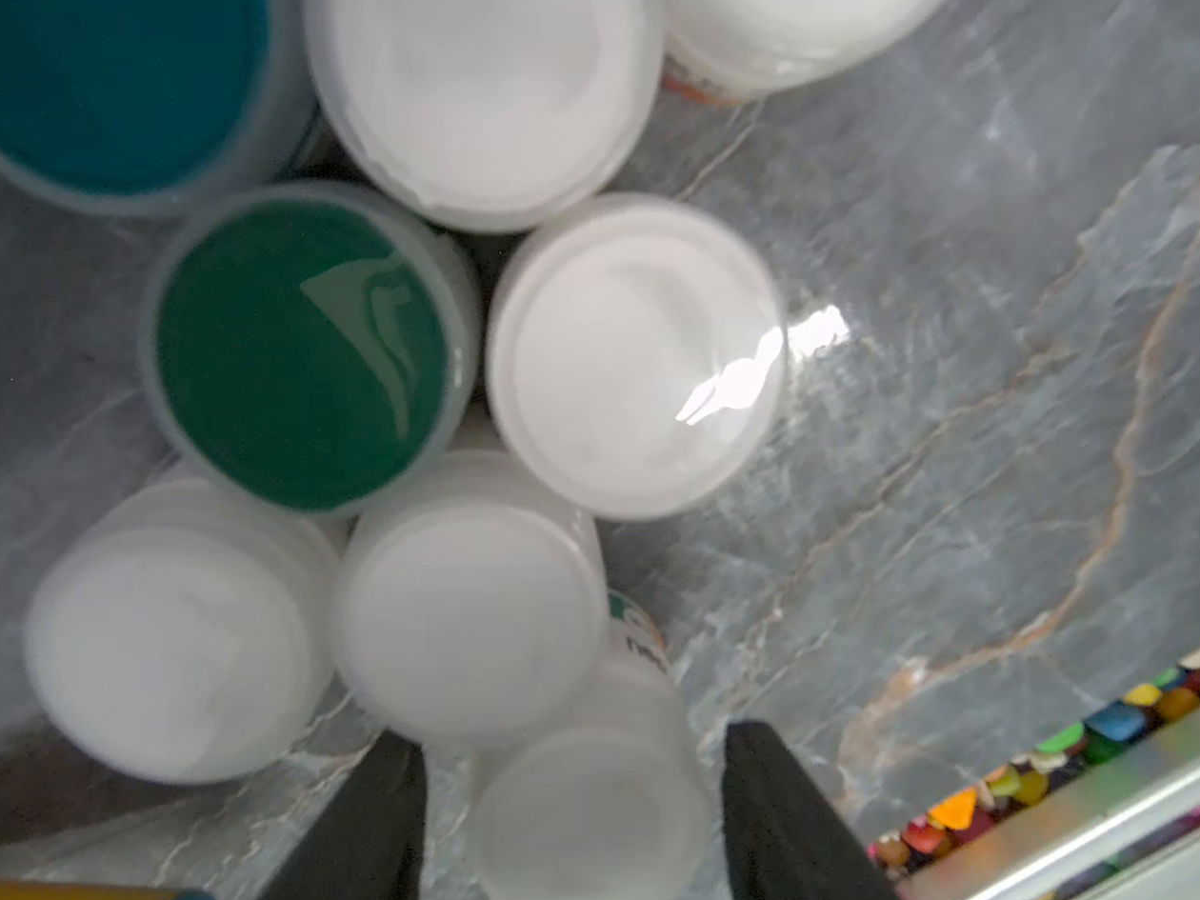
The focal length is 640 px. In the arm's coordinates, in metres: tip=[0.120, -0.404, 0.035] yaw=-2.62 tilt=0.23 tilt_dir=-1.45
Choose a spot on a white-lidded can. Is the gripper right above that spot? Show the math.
White-lidded can: at (591, 829)
Going straight down, the gripper lands at: (566, 755)
Offset right in the picture ≈ 0.003 m
Offset up in the picture ≈ 0.001 m
Picture right, in the arm's axes = (cos(yaw), sin(yaw)) = (cos(-2.62), sin(-2.62)) = (-0.867, -0.498)
Picture up, in the arm's axes = (-sin(yaw), cos(yaw)) = (0.498, -0.867)
Move = offset right * picture right + offset up * picture up = 0.003 * (-0.867, -0.498) + 0.001 * (0.498, -0.867) = (-0.002, -0.002) m
Goal = tip + move = (0.120, -0.404) + (-0.002, -0.002) = (0.118, -0.406) m
Distance to move = sqrt((-0.002)^2 + (-0.002)^2) = 0.003 m
Lined up (within 0.02 m)? 0.003 < 0.02, so yes
